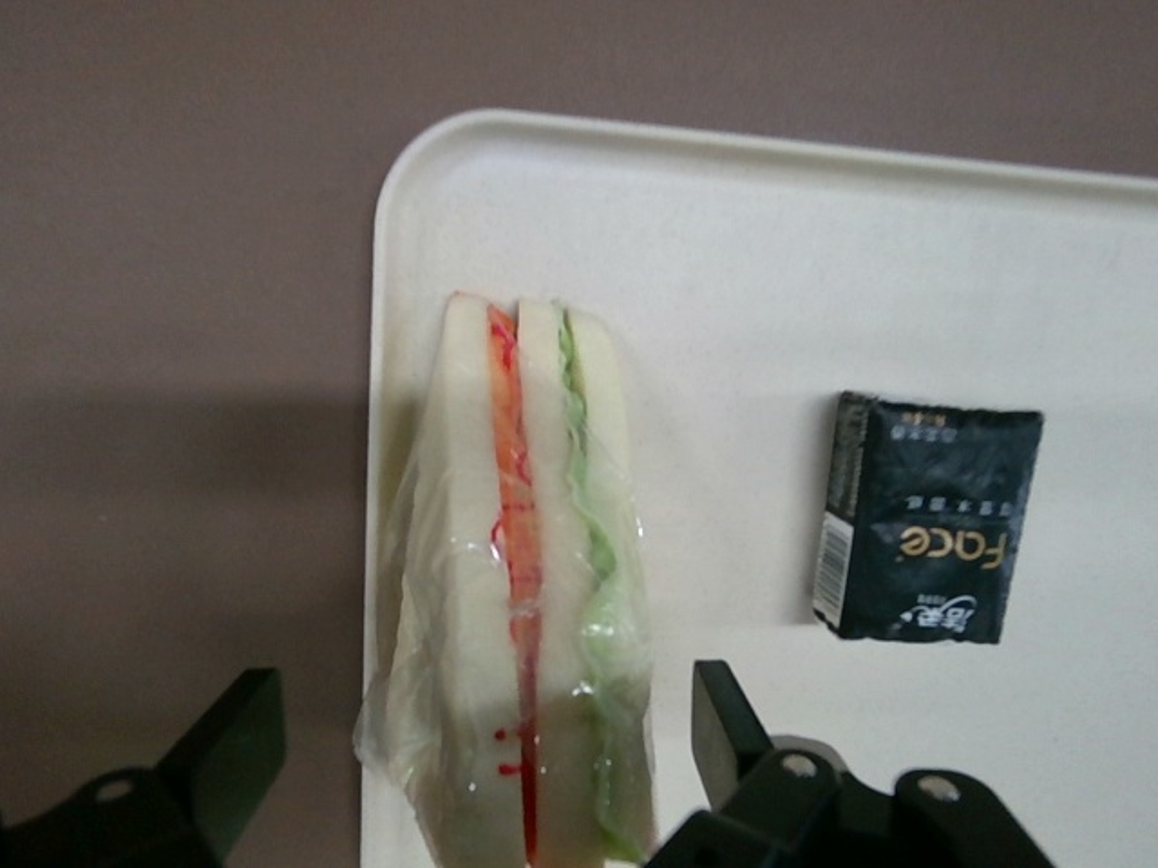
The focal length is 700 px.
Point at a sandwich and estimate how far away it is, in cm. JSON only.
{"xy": [520, 677], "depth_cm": 14.7}
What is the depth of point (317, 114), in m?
0.20
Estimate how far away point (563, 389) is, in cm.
19.2
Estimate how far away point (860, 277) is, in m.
0.22
